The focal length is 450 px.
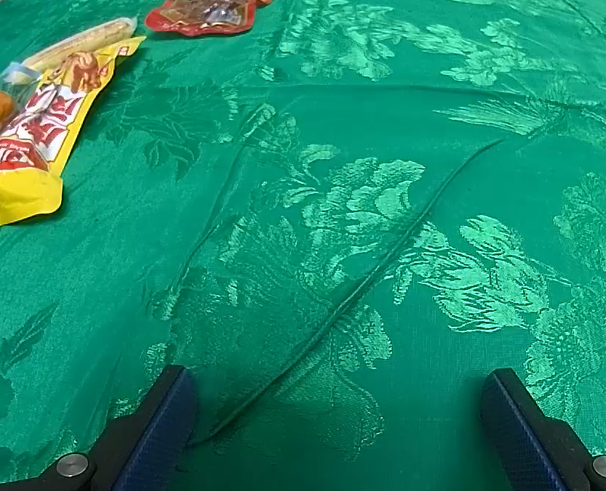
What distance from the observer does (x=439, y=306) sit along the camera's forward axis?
0.132m

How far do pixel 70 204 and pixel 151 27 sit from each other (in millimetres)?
158

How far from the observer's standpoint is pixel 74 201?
174mm

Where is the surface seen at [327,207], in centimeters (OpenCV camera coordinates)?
(0.9, -1.4, 16.2)

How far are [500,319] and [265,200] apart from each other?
0.305 ft

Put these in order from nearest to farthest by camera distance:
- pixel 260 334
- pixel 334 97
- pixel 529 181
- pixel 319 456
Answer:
1. pixel 319 456
2. pixel 260 334
3. pixel 529 181
4. pixel 334 97

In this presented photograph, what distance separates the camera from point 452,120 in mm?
194

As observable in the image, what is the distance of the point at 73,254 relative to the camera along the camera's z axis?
0.510ft

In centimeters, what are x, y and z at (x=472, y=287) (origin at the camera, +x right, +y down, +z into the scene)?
(5.4, 1.4, 13.6)

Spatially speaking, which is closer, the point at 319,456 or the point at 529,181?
the point at 319,456

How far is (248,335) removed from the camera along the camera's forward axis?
5.14 inches

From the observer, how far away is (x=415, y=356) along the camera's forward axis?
12.3cm

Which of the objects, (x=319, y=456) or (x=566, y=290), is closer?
(x=319, y=456)

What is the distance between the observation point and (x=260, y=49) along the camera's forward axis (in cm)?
24.7

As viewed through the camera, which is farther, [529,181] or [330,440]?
[529,181]

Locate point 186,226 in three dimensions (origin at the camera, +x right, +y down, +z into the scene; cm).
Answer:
(-4.3, -0.7, 16.0)

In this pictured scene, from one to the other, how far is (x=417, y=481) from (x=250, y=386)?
0.171 feet

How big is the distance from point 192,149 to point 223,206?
4.0 cm

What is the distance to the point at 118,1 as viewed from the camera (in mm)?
351

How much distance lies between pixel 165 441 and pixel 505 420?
0.079m

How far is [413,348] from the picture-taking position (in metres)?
0.124

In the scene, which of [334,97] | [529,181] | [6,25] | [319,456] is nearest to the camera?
[319,456]

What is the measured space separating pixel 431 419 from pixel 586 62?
0.863ft
